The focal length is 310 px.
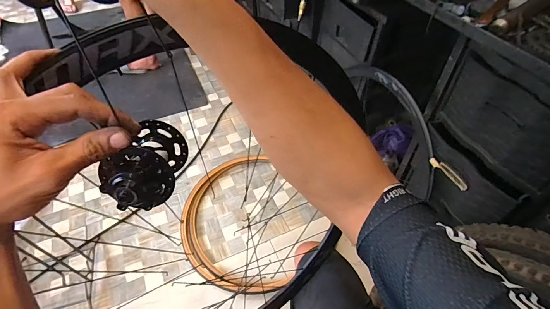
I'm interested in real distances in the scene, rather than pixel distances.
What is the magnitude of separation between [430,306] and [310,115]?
0.166 meters

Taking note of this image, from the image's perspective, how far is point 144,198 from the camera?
264mm

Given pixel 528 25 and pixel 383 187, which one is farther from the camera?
pixel 528 25

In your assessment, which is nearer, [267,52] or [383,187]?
[267,52]

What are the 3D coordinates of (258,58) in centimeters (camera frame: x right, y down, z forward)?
(-1.1, -6.7, 21.6)

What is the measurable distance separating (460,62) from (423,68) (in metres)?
0.117

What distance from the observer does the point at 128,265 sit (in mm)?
1256

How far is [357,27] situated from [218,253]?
100.6 cm

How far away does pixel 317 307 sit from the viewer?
2.085 feet

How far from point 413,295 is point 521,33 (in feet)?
2.315

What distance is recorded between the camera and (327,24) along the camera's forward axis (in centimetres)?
123.2

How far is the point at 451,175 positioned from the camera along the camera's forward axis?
2.702 ft

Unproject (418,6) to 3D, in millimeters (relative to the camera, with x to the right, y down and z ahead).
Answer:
(370, -380, 790)

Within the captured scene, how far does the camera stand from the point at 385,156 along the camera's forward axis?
1266mm

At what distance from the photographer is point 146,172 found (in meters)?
0.264

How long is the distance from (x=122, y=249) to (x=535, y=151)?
1.411 m

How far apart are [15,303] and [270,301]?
50.2cm

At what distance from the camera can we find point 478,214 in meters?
0.786

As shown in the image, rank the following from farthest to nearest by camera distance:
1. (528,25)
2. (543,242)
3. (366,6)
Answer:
(366,6) > (528,25) > (543,242)

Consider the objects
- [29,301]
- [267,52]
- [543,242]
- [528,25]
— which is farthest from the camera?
[528,25]

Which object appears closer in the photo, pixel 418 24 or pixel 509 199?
pixel 509 199

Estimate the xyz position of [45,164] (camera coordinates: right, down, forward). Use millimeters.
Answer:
(-167, 7, 225)

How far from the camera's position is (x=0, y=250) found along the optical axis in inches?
9.15
